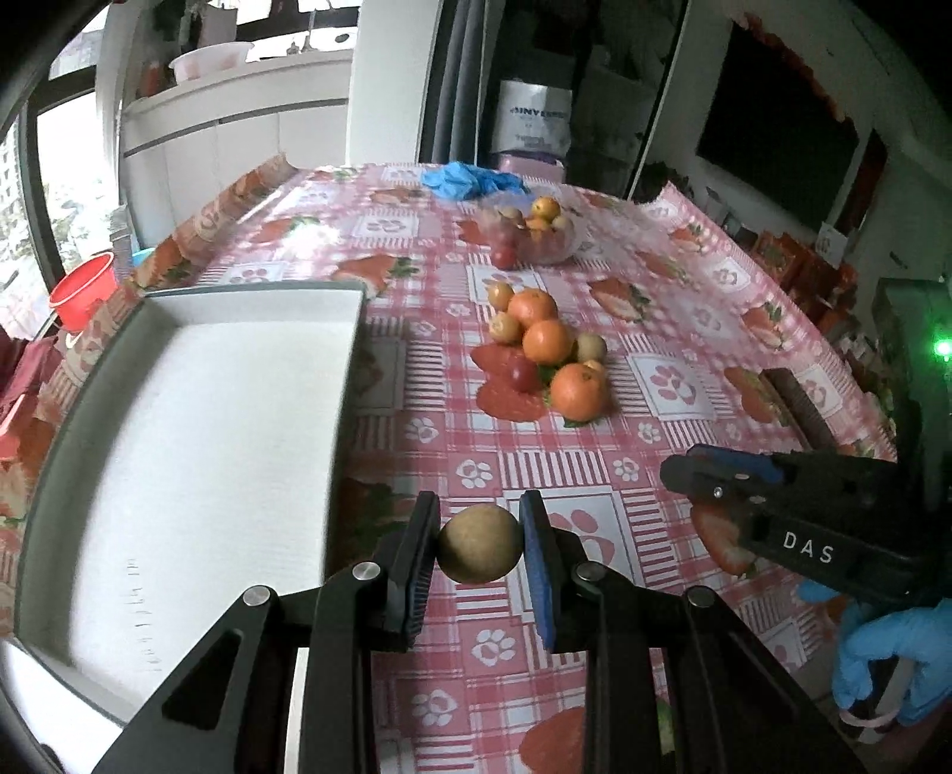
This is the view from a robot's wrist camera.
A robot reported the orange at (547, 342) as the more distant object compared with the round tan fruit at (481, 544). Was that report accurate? yes
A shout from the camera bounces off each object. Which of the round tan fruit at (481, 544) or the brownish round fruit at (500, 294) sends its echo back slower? the brownish round fruit
